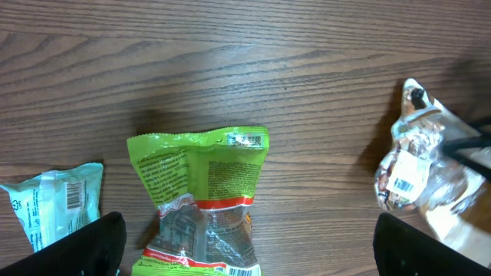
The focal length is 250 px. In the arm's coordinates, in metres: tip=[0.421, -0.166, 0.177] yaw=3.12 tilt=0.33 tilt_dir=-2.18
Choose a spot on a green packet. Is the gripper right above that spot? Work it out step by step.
Green packet: at (198, 168)
Spot straight below the gripper: (214, 141)
Gap right in the picture ≈ -0.016 m
Gap up in the picture ≈ -0.023 m
Picture right, in the arm's axes = (cos(yaw), sin(yaw)) = (cos(3.12), sin(3.12)) = (-1.000, 0.022)
Picture up, in the arm's axes = (-sin(yaw), cos(yaw)) = (-0.022, -1.000)
Move = gap right · picture right + gap up · picture up = -0.016 · (-1.000, 0.022) + (-0.023) · (-0.022, -1.000) = (0.017, 0.023) m
Target = tip + move = (0.421, -0.166) + (0.017, 0.023) = (0.438, -0.143) m
Length of the move = √(0.017² + 0.023²) = 0.029 m
Lined up (within 0.02 m)? 0.029 ≥ 0.02, so no
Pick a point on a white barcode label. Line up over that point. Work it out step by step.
White barcode label: at (408, 179)
Spot straight below the gripper: (214, 141)
Gap right in the picture ≈ 0.217 m
Gap up in the picture ≈ -0.044 m
Picture right, in the arm's axes = (cos(yaw), sin(yaw)) = (cos(3.12), sin(3.12)) = (-1.000, 0.022)
Picture up, in the arm's axes = (-sin(yaw), cos(yaw)) = (-0.022, -1.000)
Move = gap right · picture right + gap up · picture up = 0.217 · (-1.000, 0.022) + (-0.044) · (-0.022, -1.000) = (-0.216, 0.049) m
Target = tip + move = (0.421, -0.166) + (-0.216, 0.049) = (0.205, -0.117) m
Length of the move = √((-0.216)² + 0.049²) = 0.221 m
Lined up already (within 0.02 m)? 0.221 ≥ 0.02, so no
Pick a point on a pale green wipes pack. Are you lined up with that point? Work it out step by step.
Pale green wipes pack: at (55, 198)
Spot straight below the gripper: (214, 141)
Gap right in the picture ≈ -0.147 m
Gap up in the picture ≈ -0.048 m
Picture right, in the arm's axes = (cos(yaw), sin(yaw)) = (cos(3.12), sin(3.12)) = (-1.000, 0.022)
Picture up, in the arm's axes = (-sin(yaw), cos(yaw)) = (-0.022, -1.000)
Move = gap right · picture right + gap up · picture up = -0.147 · (-1.000, 0.022) + (-0.048) · (-0.022, -1.000) = (0.148, 0.045) m
Target = tip + move = (0.421, -0.166) + (0.148, 0.045) = (0.569, -0.121) m
Length of the move = √(0.148² + 0.045²) = 0.155 m
Lined up (within 0.02 m)? 0.155 ≥ 0.02, so no
